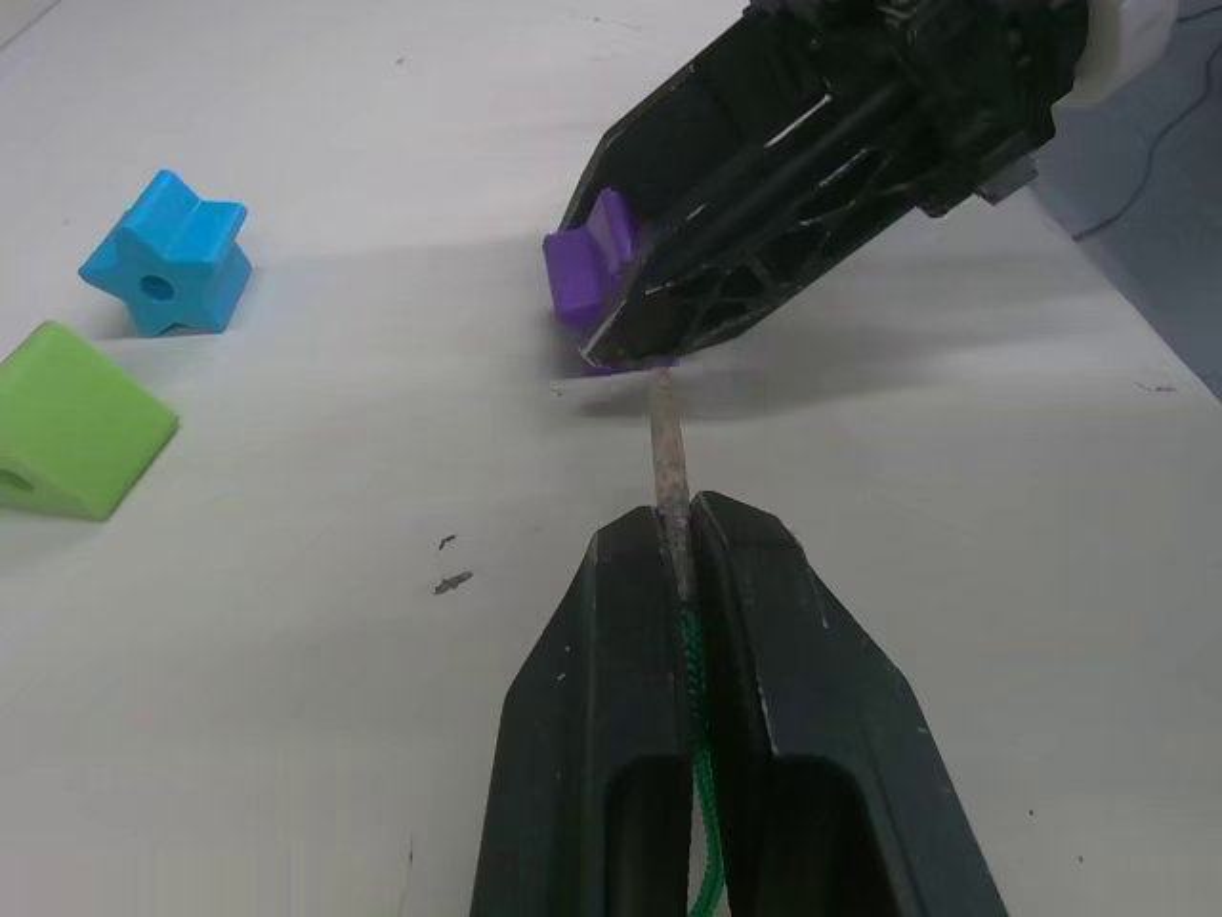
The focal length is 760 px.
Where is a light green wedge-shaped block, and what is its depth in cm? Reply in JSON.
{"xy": [83, 430], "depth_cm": 15.4}
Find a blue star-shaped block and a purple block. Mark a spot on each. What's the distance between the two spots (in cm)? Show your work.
Blue star-shaped block: at (172, 258), depth ≈ 18.0 cm
Purple block: at (587, 256), depth ≈ 16.9 cm
Gap in the image plane ≈ 10.0 cm
Depth gap = 18.0 − 16.9 = 1.1 cm
Total distance = √(gap in the image plane² + depth gap²) = √(10.0² + 1.1²) = 10.1 cm
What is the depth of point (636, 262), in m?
0.14
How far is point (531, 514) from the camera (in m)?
0.15
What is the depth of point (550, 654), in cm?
7.1
